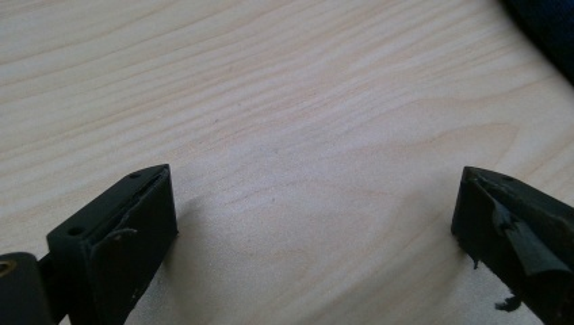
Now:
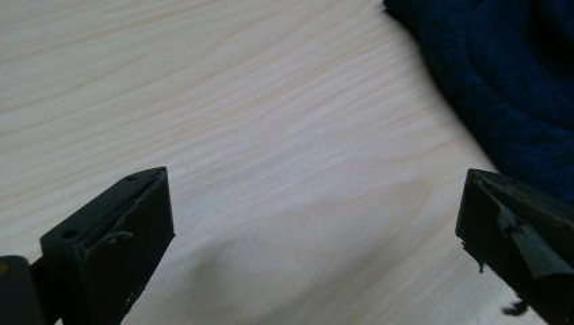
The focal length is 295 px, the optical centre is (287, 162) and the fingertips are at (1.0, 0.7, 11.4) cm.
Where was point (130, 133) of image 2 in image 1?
[176, 71]
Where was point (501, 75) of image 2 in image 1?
out of view
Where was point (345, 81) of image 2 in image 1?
[409, 20]
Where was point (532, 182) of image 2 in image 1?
out of view
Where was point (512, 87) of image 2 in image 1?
out of view
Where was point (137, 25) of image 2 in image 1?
out of view
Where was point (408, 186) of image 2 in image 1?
[489, 128]
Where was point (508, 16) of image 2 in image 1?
out of view
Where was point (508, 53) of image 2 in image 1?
out of view
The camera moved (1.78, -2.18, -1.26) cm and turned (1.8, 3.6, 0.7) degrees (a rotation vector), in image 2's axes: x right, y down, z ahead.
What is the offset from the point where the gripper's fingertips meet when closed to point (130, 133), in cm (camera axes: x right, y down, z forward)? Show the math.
In image 1: (176, 71)
Lens distortion: small
With the camera's turn undone = (176, 71) rotated by (-1.8, -3.6, -0.7) degrees = (154, 80)
Parallax in y = 80 − 133 = -53 px
Pixels from centre = 80 − 162 = -82 px
Depth = (focal length × move down − pixels from centre × move ahead) / parallax = (295 × (-2.18) − (-82) × (-1.26)) / (-53) = (-643.1 − 103.32) / (-53) = -746.42 / (-53) = 14.1 cm
Right of the camera = (x − centre x) × depth / focal length = (130 − 287) × 14.1 / 295 = -7.5 cm
Down from the camera = (y − centre y) × depth / focal length = (133 − 162) × 14.1 / 295 = -1.4 cm
Offset = (right, down, depth) − fingertips = (-7.5, -1.4, 14.1) − (1.0, 0.7, 11.4) = (-8.5, -2.1, 2.7) cm
Would the fingertips close on that exact spot? no
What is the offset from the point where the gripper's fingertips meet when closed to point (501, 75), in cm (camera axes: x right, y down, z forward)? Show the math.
In image 1: out of view, so can't triangulate
Depth ≈ 14.1 cm
Right of the camera ≈ 10.4 cm
Down from the camera ≈ -4.2 cm
Offset = (right, down, depth) − fingertips = (10.4, -4.2, 14.1) − (1.0, 0.7, 11.4) = (9.4, -4.9, 2.7) cm
Would the fingertips close on that exact spot? no
